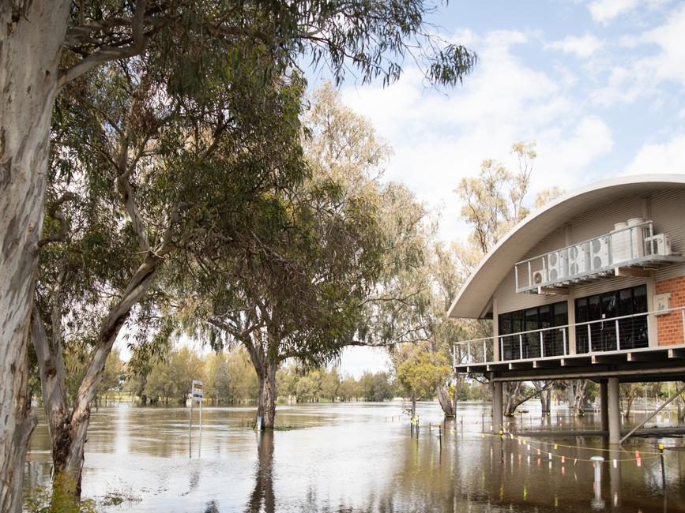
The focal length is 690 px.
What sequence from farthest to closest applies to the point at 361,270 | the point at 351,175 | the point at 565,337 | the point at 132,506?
the point at 351,175, the point at 565,337, the point at 361,270, the point at 132,506

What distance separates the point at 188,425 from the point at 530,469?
86.4 ft

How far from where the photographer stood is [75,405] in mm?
12235

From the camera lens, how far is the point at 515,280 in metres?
27.4

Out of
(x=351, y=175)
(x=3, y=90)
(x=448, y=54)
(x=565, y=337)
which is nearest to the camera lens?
(x=3, y=90)

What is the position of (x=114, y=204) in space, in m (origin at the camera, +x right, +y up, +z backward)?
(-4.83, 1.12, -14.79)

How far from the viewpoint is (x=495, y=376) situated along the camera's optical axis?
28942mm

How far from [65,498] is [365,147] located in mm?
25172

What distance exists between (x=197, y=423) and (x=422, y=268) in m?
16.1

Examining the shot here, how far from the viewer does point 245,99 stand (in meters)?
11.6

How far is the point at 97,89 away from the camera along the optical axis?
521 inches

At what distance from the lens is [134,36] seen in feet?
26.4

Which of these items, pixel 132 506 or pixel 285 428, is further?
pixel 285 428

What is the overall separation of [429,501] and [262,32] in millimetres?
8739

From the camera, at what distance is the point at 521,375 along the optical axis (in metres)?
28.3

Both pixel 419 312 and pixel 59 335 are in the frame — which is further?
pixel 419 312

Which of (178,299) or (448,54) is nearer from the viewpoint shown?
(448,54)

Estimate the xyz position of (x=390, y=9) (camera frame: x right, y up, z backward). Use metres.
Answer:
(0.68, 3.45, -9.66)

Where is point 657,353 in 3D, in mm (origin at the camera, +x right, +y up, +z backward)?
(9044, -2776, -19676)

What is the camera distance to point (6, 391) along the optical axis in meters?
6.75

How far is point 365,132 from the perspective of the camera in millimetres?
31780

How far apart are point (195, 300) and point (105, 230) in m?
13.1

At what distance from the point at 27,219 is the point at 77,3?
174 inches
